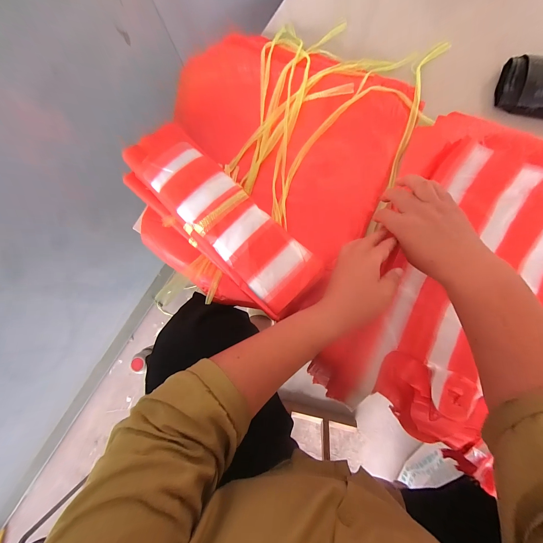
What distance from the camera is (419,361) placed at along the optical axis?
1.144 ft

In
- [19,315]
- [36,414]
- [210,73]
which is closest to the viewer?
[210,73]

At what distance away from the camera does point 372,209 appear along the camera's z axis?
38.6cm

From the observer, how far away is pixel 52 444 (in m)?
0.817

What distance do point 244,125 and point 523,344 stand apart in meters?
0.476

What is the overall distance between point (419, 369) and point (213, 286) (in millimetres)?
342

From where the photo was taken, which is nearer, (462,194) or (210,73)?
(462,194)

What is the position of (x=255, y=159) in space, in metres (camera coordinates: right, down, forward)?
(-0.029, -0.197, 0.411)

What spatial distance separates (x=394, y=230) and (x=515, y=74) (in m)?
0.380

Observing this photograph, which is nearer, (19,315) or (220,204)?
(220,204)

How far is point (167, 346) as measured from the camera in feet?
1.203

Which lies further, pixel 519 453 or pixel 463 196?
pixel 463 196

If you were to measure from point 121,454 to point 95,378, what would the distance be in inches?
31.36

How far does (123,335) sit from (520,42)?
133.9cm

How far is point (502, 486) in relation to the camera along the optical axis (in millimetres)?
215

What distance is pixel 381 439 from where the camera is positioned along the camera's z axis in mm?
760

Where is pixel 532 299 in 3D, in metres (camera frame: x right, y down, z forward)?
(0.259, 0.027, 0.233)

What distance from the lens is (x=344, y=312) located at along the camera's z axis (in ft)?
0.914

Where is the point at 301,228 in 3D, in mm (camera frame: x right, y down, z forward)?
(49, -71, 387)

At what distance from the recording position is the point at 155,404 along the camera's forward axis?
24.8 centimetres

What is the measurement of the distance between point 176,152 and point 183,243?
0.471ft

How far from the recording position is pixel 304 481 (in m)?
0.284

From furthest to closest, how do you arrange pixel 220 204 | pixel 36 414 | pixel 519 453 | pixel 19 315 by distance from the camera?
pixel 36 414 → pixel 19 315 → pixel 220 204 → pixel 519 453
